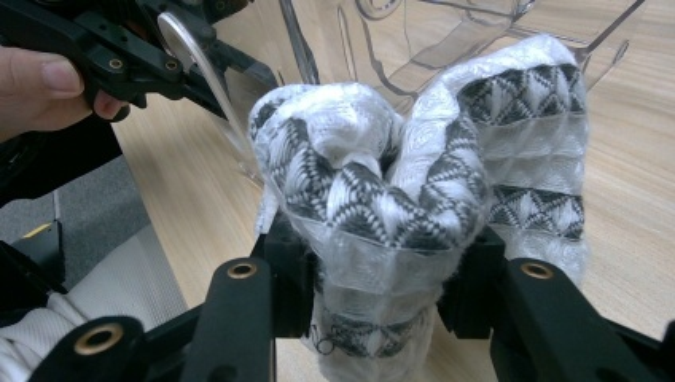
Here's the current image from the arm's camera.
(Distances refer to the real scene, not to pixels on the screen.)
Query: Please estimate how far the spot at pixel (347, 191) lies from the spot at pixel (339, 99). Reply in plain English.
Result: Straight line: 2.2 centimeters.
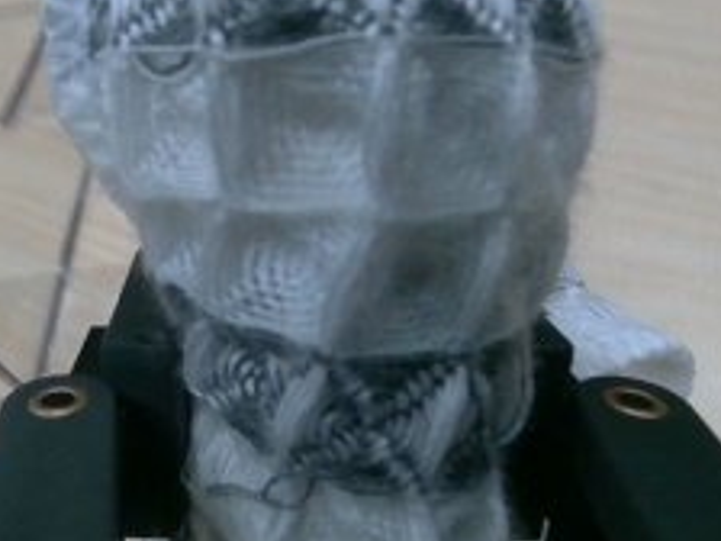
Query: Please estimate how far the spot at pixel (474, 291) lies from the spot at pixel (294, 156). Reply in plain English.
Result: Straight line: 2.0 centimeters.
